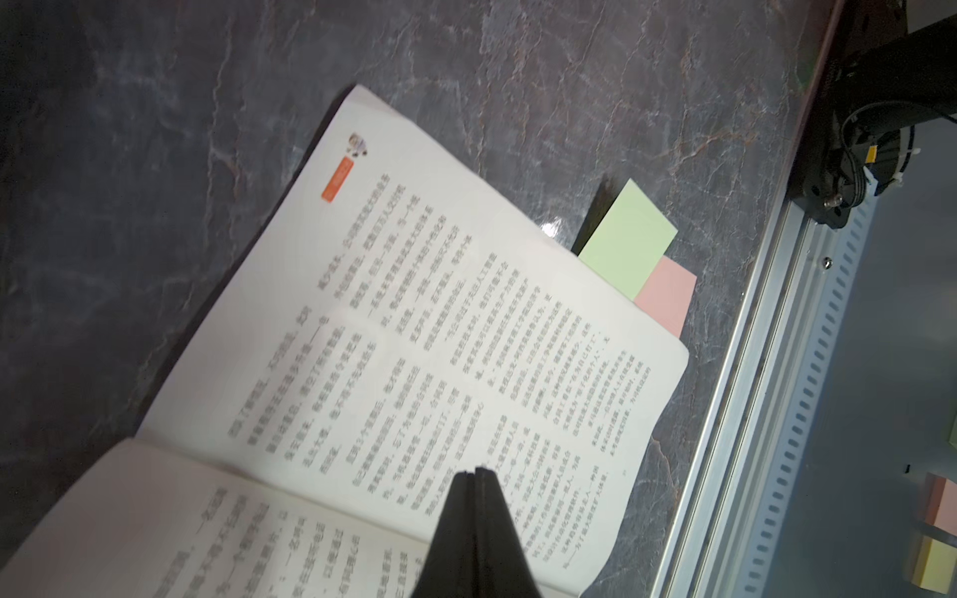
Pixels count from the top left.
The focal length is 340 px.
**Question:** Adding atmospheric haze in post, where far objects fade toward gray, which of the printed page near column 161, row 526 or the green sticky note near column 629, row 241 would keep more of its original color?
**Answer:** the printed page

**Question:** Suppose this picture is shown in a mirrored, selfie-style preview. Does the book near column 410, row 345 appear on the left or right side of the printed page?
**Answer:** left

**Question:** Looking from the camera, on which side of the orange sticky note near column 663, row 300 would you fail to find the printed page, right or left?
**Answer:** right

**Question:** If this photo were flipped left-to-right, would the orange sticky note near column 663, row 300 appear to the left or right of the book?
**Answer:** left

